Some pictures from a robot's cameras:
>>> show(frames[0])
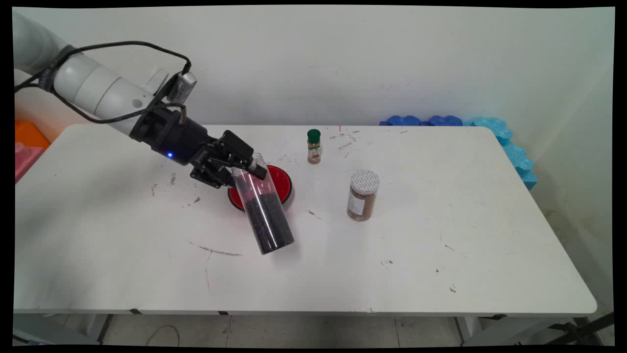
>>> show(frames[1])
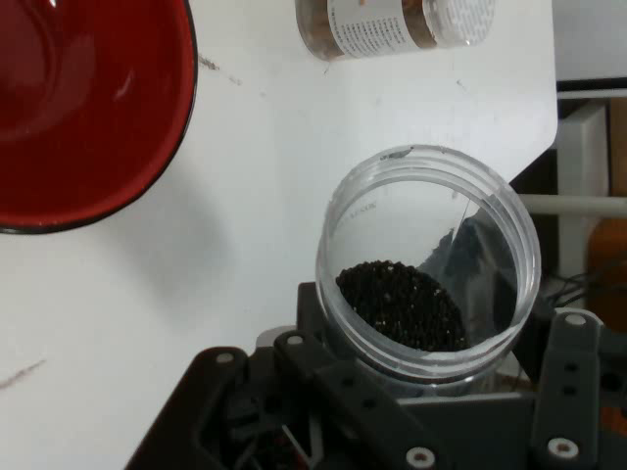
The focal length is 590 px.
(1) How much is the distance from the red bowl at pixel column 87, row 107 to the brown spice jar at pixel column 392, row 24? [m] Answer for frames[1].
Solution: 0.193 m.
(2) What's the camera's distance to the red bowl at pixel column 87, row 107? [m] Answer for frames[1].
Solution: 0.292 m.
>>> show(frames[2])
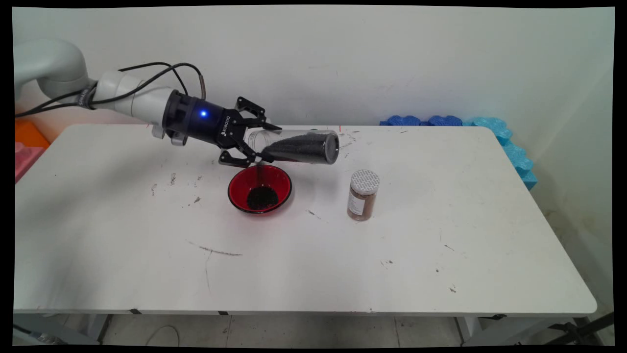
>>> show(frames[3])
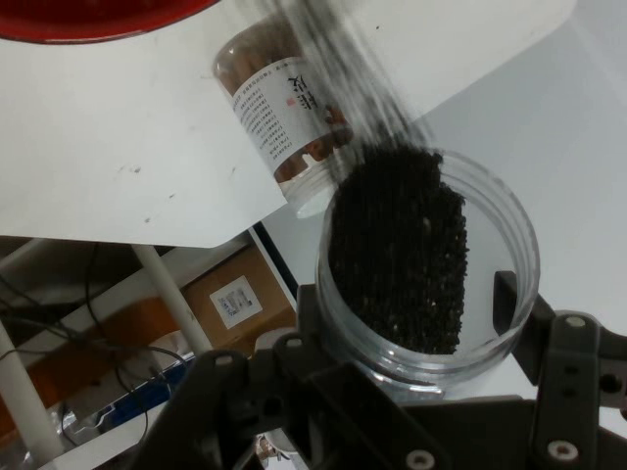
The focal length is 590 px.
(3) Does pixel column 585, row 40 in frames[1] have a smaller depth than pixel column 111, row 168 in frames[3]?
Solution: No.
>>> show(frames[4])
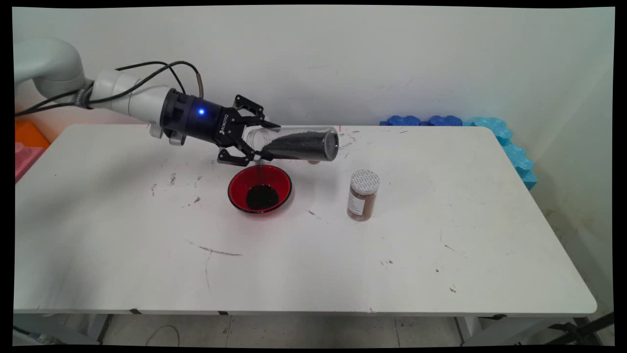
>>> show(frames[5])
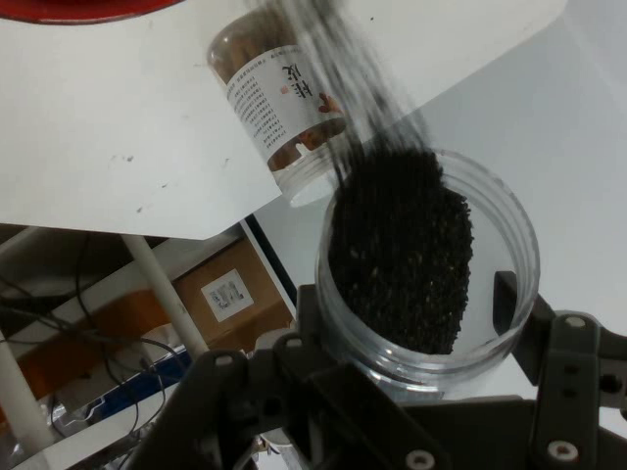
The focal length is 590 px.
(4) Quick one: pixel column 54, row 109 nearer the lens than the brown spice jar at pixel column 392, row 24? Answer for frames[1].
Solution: Yes.
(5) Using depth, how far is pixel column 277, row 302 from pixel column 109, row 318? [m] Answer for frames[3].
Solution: 0.378 m.
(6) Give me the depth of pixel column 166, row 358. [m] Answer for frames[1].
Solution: 0.365 m.
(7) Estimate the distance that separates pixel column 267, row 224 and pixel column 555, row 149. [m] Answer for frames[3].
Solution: 0.492 m.
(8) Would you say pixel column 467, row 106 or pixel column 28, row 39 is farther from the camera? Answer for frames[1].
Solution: Pixel column 467, row 106.
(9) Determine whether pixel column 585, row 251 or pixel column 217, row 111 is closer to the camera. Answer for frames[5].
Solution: Pixel column 217, row 111.
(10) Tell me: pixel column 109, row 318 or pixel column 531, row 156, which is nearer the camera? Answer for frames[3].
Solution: Pixel column 531, row 156.
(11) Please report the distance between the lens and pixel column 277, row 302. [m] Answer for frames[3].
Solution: 1.410 m.
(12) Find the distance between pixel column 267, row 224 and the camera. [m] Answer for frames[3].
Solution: 1.061 m.
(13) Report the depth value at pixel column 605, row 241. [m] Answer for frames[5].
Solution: 0.924 m.
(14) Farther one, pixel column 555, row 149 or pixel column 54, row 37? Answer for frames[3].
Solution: Pixel column 555, row 149.
